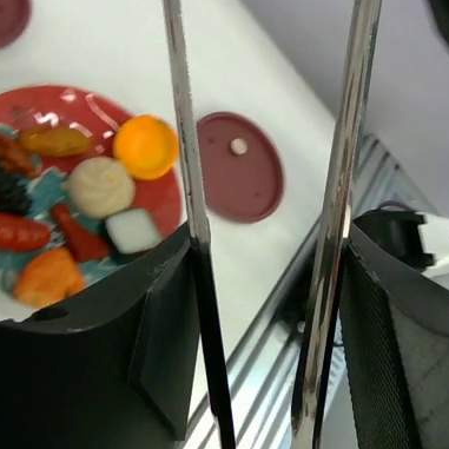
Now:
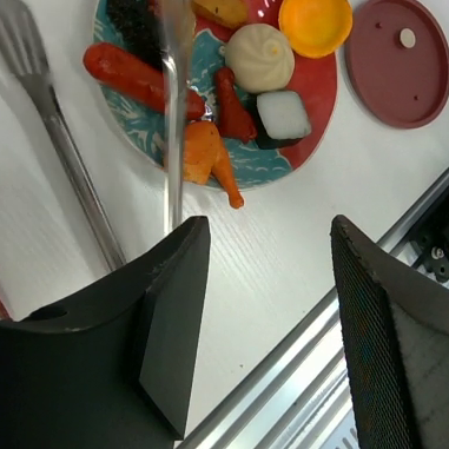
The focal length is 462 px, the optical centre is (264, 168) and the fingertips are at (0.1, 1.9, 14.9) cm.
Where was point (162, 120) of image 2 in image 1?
[13, 256]
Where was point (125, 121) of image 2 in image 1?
out of view
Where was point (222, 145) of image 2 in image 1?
[73, 269]
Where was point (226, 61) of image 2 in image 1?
[69, 195]
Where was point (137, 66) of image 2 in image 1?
out of view
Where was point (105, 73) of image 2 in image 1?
out of view
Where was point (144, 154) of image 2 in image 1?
out of view
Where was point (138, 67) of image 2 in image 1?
out of view
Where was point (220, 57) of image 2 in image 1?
[63, 192]
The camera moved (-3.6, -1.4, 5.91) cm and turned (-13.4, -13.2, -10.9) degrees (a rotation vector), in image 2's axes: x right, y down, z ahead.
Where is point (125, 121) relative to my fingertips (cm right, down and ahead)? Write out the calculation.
In image 1: out of view, so can't triangulate
Depth by eye: about 32.7 cm
Right of the camera = (x - centre x) * depth / focal length = (125 - 264) * 32.7 / 462 = -9.8 cm
Down from the camera = (y - centre y) * depth / focal length = (121 - 168) * 32.7 / 462 = -3.3 cm
Offset = (right, down, depth) - fingertips = (-9.8, -3.3, 32.7) - (0.1, 1.9, 14.9) = (-9.9, -5.2, 17.8) cm
Would closing now pinch that exact spot? no
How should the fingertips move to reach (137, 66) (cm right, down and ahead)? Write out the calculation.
In image 1: out of view, so can't triangulate
Depth by eye: about 31.4 cm
Right of the camera = (x - centre x) * depth / focal length = (137 - 264) * 31.4 / 462 = -8.6 cm
Down from the camera = (y - centre y) * depth / focal length = (66 - 168) * 31.4 / 462 = -6.9 cm
Offset = (right, down, depth) - fingertips = (-8.6, -6.9, 31.4) - (0.1, 1.9, 14.9) = (-8.7, -8.8, 16.5) cm
Would closing now pinch that exact spot? no
